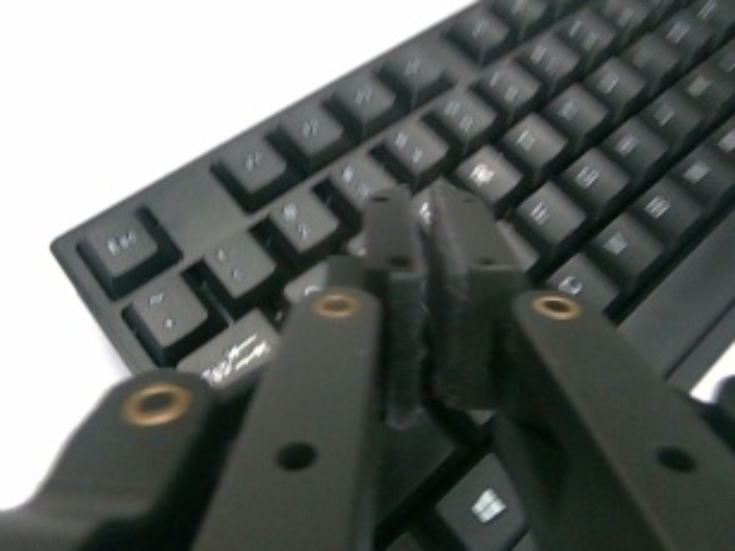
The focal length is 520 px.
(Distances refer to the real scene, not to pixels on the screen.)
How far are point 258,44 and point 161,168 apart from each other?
0.06 m

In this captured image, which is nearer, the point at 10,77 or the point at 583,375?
the point at 583,375

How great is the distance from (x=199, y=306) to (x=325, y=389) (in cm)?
6.6

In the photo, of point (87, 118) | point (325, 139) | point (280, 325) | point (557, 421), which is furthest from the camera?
point (87, 118)

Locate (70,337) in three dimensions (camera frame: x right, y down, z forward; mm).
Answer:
(-76, 16, 135)

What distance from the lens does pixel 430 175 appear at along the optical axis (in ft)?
0.46

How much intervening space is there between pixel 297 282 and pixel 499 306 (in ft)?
0.18

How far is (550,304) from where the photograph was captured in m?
0.08

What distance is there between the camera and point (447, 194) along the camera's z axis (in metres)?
0.10

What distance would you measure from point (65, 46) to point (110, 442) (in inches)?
6.81

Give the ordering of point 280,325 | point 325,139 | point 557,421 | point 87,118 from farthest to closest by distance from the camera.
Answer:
point 87,118
point 325,139
point 280,325
point 557,421

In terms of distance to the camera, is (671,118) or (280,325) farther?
(671,118)

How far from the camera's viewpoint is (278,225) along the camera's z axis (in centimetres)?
12.8

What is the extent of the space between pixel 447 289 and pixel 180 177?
0.09m

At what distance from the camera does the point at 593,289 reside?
12.6cm

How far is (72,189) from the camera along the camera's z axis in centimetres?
15.4

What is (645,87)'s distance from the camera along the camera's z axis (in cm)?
15.6

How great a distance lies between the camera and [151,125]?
16.7 centimetres

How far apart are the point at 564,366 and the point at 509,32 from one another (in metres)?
0.14

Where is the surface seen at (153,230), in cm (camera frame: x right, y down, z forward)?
(-5.3, -1.1, 13.0)

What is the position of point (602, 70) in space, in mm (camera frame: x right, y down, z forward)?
(73, -63, 157)

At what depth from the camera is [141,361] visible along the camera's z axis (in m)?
0.12

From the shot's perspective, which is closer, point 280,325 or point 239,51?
point 280,325
